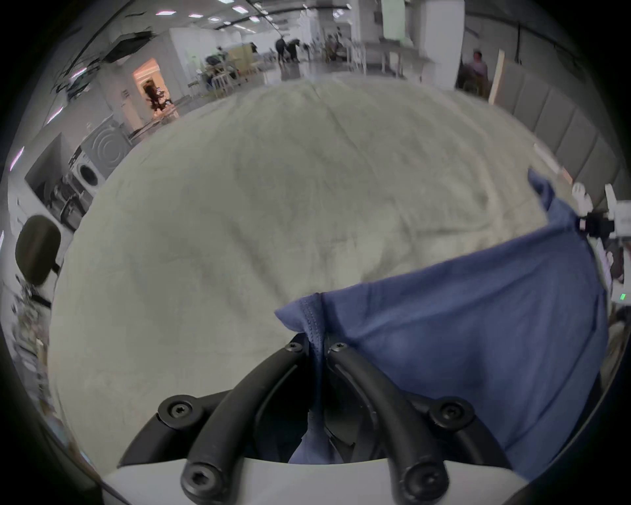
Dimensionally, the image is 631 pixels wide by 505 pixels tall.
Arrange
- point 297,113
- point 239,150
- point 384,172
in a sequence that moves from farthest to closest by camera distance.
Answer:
point 297,113, point 239,150, point 384,172

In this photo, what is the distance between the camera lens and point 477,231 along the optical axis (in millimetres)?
140

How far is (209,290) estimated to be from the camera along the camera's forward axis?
13.5cm

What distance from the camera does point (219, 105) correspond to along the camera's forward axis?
45.3 cm

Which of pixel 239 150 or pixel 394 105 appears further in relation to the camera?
pixel 394 105

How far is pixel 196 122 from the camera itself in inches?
15.27

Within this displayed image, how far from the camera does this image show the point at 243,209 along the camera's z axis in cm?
17.2

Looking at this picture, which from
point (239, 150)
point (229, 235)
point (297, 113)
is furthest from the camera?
point (297, 113)

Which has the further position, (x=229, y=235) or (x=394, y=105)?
(x=394, y=105)

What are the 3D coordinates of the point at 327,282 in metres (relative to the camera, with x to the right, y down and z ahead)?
(0.008, 0.021, 0.131)

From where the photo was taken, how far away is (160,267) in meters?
0.15

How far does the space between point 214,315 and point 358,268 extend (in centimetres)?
11.5

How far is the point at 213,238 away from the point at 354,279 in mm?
131

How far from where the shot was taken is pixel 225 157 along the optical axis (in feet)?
0.76

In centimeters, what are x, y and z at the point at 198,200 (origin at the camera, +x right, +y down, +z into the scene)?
(-14.0, -6.3, 19.0)

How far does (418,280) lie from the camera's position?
0.12 metres

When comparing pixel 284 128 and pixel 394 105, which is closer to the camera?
pixel 284 128

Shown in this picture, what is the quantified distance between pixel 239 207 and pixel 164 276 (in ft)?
0.34

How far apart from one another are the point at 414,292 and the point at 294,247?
0.10 metres

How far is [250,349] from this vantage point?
4.42 inches

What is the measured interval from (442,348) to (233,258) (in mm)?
183

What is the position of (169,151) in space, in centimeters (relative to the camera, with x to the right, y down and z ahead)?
(-34.2, -23.9, 30.6)

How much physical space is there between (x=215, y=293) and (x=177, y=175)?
0.772 feet
